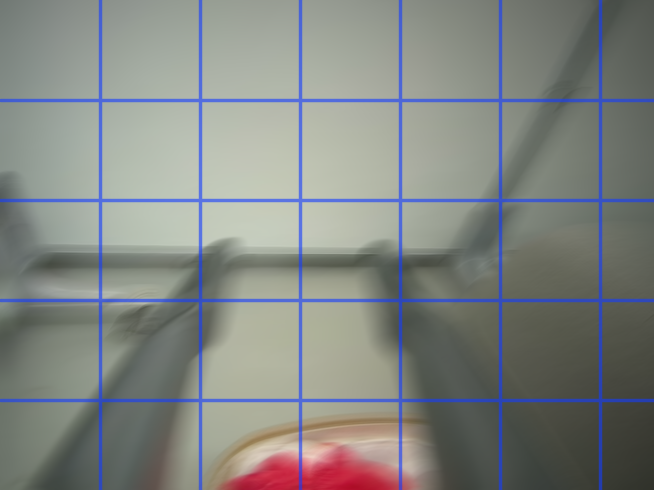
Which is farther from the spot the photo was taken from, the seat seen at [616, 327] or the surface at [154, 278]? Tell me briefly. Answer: Probably the surface at [154, 278].
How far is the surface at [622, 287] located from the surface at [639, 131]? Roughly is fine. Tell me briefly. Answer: 23 inches or so.
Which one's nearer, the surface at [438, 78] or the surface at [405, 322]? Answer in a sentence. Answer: I'd say the surface at [405, 322].
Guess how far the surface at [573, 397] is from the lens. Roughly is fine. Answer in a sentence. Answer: The depth is 18 inches.
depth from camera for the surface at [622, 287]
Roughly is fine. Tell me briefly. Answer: Estimated at 17 inches.
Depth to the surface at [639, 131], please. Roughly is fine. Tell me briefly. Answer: Roughly 31 inches from the viewpoint.
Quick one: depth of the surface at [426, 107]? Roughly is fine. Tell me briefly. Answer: Approximately 24 inches.
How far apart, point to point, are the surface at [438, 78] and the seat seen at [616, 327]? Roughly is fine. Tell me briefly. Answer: Close to 18 inches.
